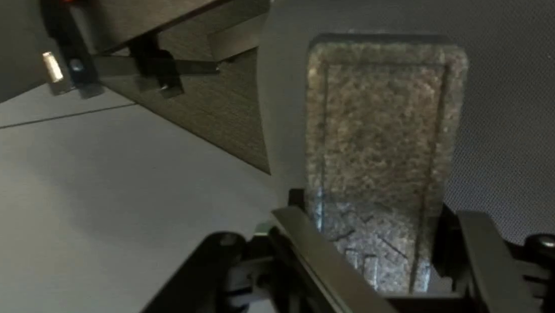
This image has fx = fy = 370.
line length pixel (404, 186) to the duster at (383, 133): 0.9 in
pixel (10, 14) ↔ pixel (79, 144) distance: 21.0 in
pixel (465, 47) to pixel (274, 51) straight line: 4.6 in
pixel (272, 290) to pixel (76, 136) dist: 32.3 in
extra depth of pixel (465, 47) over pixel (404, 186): 3.1 in
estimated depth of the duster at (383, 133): 4.9 in
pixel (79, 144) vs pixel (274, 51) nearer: pixel (274, 51)
